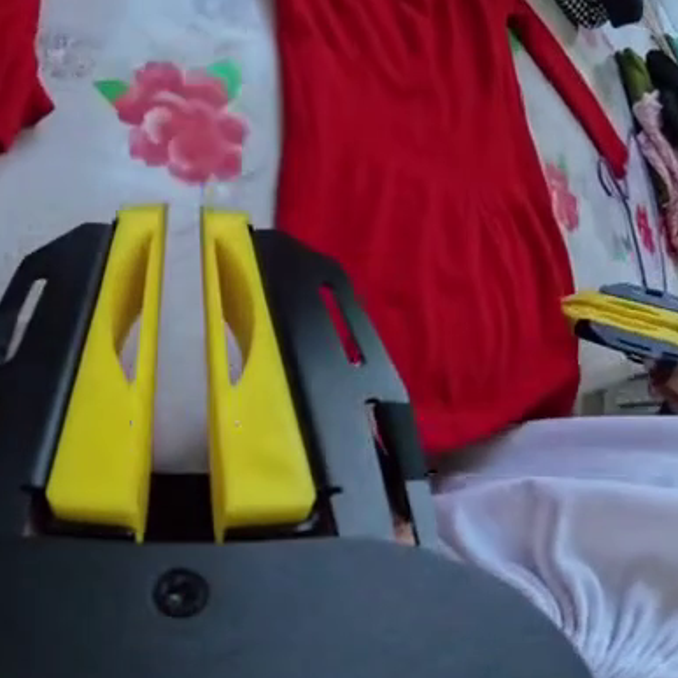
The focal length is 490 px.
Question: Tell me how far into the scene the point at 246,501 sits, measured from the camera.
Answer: 6.9 cm.

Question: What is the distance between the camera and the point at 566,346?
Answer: 48.7 cm.

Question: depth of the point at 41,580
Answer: 4.8 cm.

